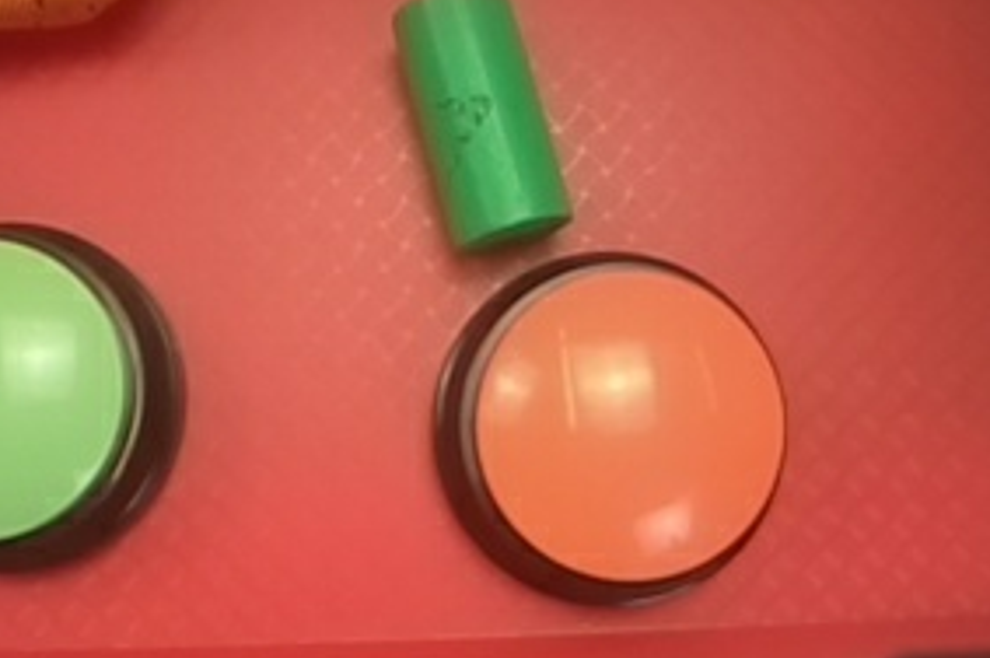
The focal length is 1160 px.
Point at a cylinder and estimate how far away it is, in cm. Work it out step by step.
Pixel: (484, 131)
Endpoints: (420, 131), (537, 96)
Size in the image = √((537 - 420)² + (131 - 96)²) = 122 px
Real size ≈ 3.0 cm
Depth = focal length · real size / size in the image = 1160 · 3.0 / 122 = 28.5 cm
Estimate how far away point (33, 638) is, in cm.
29.7
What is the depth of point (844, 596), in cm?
30.0
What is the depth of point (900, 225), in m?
0.305
